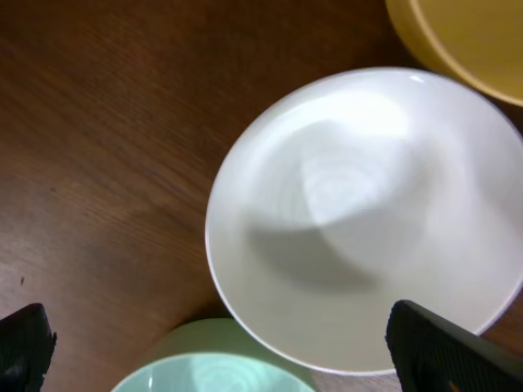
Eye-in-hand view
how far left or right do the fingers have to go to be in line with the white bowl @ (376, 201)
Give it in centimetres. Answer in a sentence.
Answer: The left/right displacement of the white bowl @ (376, 201) relative to the tool tip is 7.5 cm right.
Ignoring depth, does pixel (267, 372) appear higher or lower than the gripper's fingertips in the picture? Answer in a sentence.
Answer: Pixel (267, 372) is lower in the picture.
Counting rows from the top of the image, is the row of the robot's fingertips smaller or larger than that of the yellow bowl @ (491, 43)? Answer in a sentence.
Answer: The row number is larger for the robot's fingertips.
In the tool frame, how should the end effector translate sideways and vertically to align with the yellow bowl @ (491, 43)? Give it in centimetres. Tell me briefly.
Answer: The gripper should go 11.8 cm right and 6.5 cm up.
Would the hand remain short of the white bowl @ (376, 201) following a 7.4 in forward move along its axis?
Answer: no
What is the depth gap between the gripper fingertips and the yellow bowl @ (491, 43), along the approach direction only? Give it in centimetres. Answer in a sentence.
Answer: Projected onto the approach axis, the distance from the fingertips to the yellow bowl @ (491, 43) comes to 9.6 cm.
